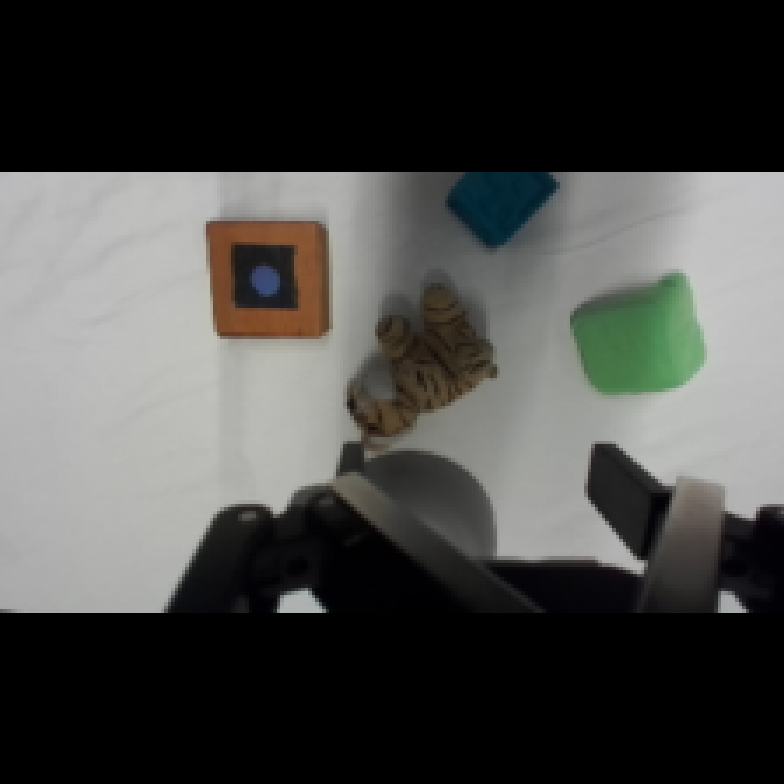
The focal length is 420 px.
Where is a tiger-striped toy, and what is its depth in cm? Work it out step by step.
Pixel: (432, 372)
Edge pixels: (382, 327), (436, 409)
Apparent size = √((436 − 382)² + (409 − 327)²) = 98 px
True size ≈ 7.8 cm
Depth = focal length × true size / apparent size = 420 × 7.8 / 98 = 33.4 cm
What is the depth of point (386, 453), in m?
0.409
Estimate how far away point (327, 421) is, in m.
0.403
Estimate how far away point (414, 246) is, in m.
0.363
